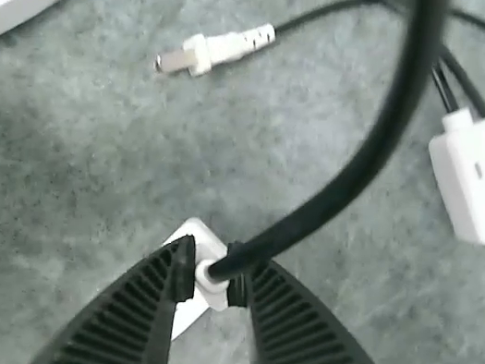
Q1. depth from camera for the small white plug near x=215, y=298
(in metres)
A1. 0.128 m

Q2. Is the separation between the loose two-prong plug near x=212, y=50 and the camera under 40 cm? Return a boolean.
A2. true

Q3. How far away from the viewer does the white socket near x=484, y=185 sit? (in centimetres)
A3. 18.0 cm

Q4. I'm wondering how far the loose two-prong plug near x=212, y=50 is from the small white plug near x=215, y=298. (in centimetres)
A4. 10.2 cm

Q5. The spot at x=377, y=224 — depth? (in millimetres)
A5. 192 mm

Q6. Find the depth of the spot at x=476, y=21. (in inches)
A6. 8.0 in

